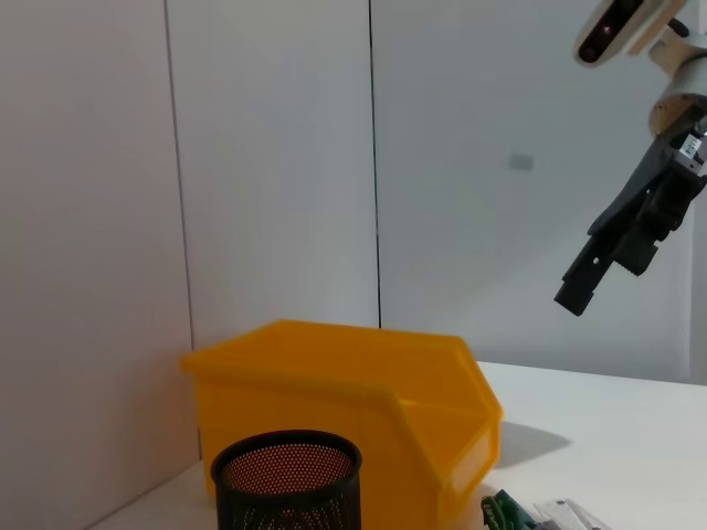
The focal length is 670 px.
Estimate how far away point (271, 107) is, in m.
0.696
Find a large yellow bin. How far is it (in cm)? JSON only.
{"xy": [409, 431], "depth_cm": 43.3}
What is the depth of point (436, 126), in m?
0.893
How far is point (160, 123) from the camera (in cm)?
55.3
